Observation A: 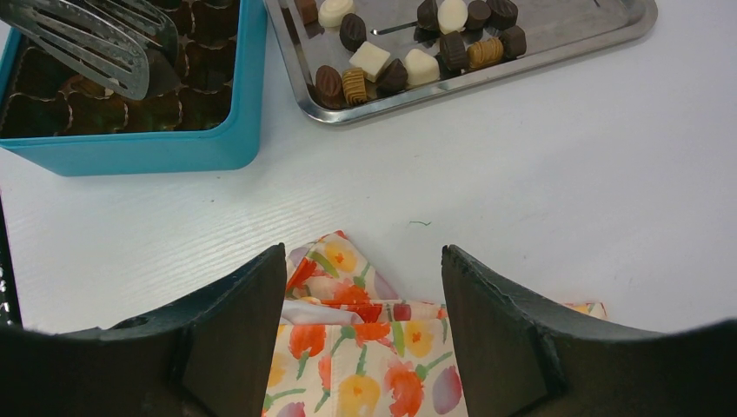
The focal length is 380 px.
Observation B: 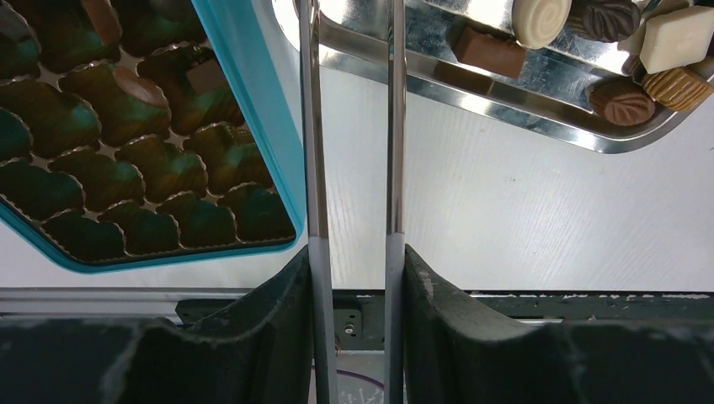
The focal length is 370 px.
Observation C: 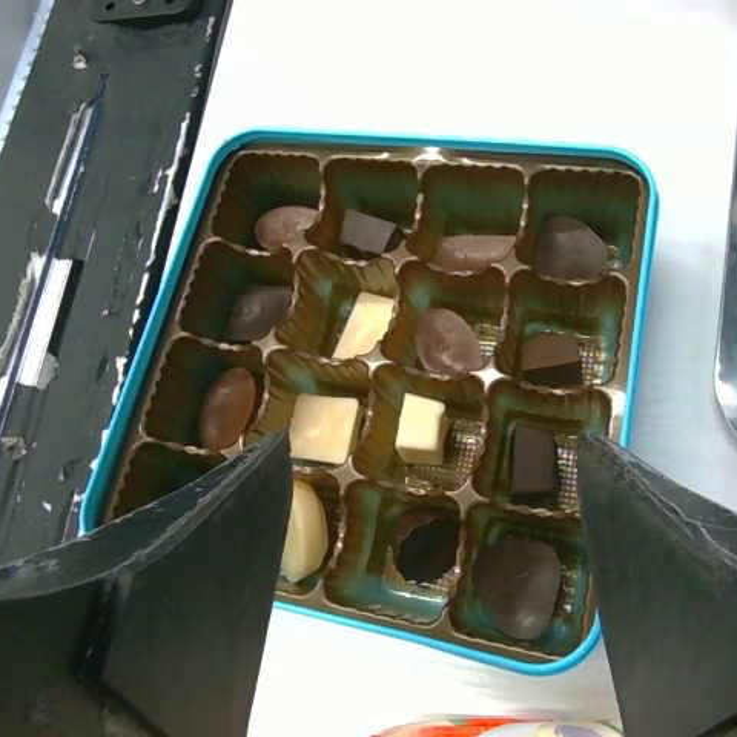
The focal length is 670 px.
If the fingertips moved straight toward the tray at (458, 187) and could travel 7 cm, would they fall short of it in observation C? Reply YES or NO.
YES

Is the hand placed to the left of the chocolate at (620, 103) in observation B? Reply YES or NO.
YES

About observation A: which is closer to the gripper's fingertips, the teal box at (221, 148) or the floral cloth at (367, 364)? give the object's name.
the floral cloth

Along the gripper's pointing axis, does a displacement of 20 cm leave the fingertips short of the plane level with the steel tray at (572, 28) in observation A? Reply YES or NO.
YES

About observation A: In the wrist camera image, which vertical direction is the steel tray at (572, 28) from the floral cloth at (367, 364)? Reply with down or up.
up

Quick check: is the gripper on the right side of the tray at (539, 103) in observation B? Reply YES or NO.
NO

